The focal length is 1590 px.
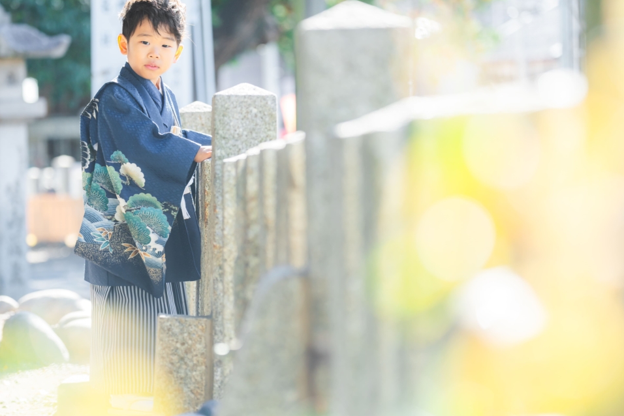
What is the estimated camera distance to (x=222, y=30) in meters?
23.5

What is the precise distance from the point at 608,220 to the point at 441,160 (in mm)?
332

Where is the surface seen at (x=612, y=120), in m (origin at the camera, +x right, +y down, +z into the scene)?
(0.49, -0.14, 2.61)

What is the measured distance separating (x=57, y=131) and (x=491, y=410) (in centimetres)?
3565

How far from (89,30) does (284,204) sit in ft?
72.6

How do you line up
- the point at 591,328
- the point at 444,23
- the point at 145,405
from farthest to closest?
the point at 444,23
the point at 145,405
the point at 591,328

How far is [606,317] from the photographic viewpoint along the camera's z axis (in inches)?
103

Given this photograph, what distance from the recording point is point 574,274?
2.64 meters

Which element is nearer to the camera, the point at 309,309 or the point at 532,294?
the point at 532,294

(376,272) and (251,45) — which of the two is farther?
(251,45)

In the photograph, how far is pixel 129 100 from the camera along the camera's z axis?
587cm

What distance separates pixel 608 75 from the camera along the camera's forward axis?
2677 mm

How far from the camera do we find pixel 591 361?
8.81ft

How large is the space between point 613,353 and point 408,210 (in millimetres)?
433

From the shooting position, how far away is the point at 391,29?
10.6 ft

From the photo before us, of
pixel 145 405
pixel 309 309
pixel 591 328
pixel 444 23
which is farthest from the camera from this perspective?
pixel 444 23

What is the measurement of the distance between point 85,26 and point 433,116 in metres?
23.5

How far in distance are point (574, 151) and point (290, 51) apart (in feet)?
91.7

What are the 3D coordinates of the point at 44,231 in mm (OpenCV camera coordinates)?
(-5108, 442, 30239)

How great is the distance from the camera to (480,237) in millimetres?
2805

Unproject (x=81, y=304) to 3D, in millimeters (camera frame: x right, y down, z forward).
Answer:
(-1673, 703, 11504)

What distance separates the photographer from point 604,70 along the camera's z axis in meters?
2.70

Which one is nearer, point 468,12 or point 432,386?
point 432,386
